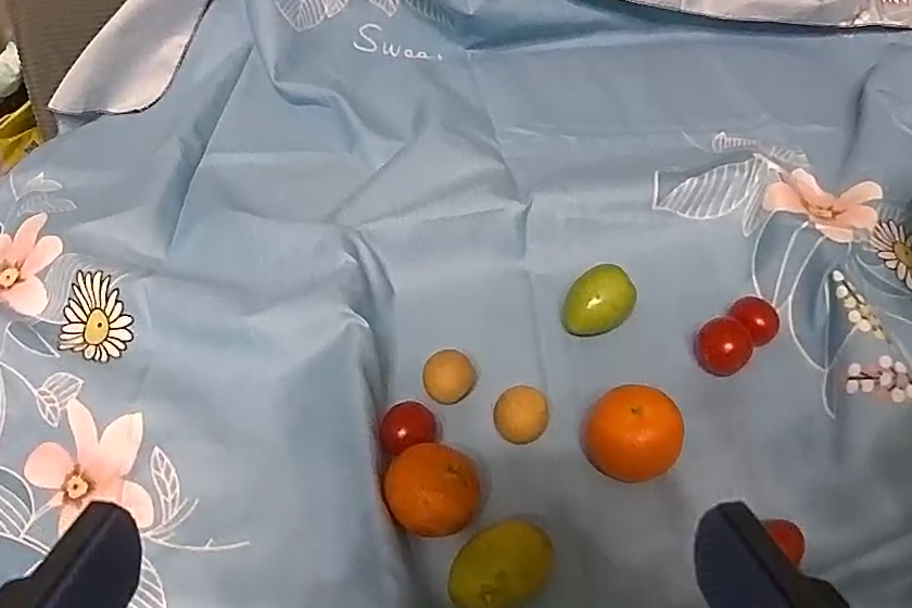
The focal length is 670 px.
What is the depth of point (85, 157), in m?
0.50
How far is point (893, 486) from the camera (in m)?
0.26
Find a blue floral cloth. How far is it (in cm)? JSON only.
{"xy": [342, 150], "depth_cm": 48.3}
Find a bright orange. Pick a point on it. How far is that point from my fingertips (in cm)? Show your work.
Where the fingertips would meet: pixel (424, 492), depth ~ 13.1 cm
Bright orange: pixel (631, 434), depth ~ 27.7 cm
Ahead = object depth - fingertip depth = 27.7 - 13.1 = 14.6 cm
Right of the fingertips ~ 9.0 cm
Down from the fingertips ~ 1.6 cm
Straight-line distance = sqrt(ahead**2 + right**2 + down**2) = sqrt(14.6**2 + 9.0**2 + 1.6**2) = 17.2 cm
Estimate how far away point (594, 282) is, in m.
0.35
